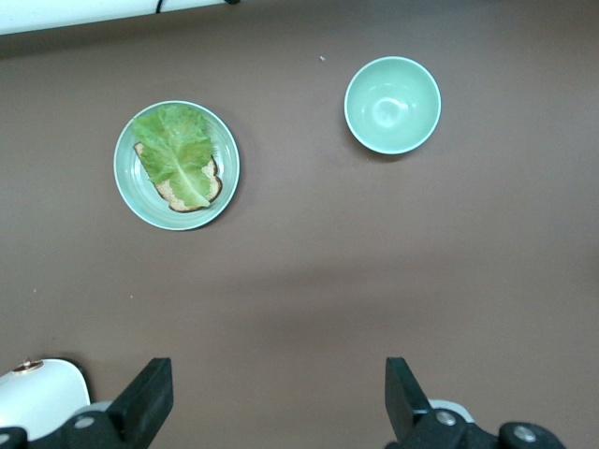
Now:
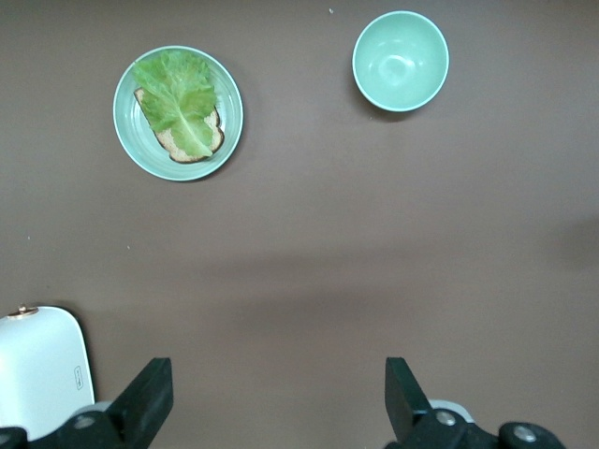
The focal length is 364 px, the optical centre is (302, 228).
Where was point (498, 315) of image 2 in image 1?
[511, 354]
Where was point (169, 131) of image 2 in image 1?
[168, 182]
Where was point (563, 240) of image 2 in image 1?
[574, 274]
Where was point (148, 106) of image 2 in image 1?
[147, 158]
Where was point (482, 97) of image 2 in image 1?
[478, 134]
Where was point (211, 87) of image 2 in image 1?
[207, 138]
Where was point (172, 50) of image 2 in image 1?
[169, 105]
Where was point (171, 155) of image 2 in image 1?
[171, 205]
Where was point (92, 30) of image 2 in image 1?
[94, 89]
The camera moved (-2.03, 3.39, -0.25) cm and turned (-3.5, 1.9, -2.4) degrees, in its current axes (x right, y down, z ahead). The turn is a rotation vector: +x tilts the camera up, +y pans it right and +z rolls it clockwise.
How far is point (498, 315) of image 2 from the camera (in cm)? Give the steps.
Same point in image 1: (511, 354)
Lens distortion: small
With the camera's turn undone = (511, 354) rotated by (3.5, -1.9, 2.4) degrees = (487, 336)
Parallax in y = 336 - 315 = 21 px
Pixels from centre = 336 - 228 = 108 px
Depth = (focal length * move down - pixels from centre * move ahead) / parallax = (364 * 3.39 - 108 * (-0.25)) / 21 = (1233.96 - (-27)) / 21 = 1260.96 / 21 = 60.0 cm
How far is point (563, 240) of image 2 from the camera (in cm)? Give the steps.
Same point in image 1: (574, 274)
Lens distortion: small
With the camera's turn undone = (574, 274) rotated by (3.5, -1.9, 2.4) degrees = (552, 261)
Parallax in y = 261 - 240 = 21 px
Pixels from centre = 261 - 228 = 33 px
Depth = (focal length * move down - pixels from centre * move ahead) / parallax = (364 * 3.39 - 33 * (-0.25)) / 21 = (1233.96 - (-8.25)) / 21 = 1242.21 / 21 = 59.2 cm
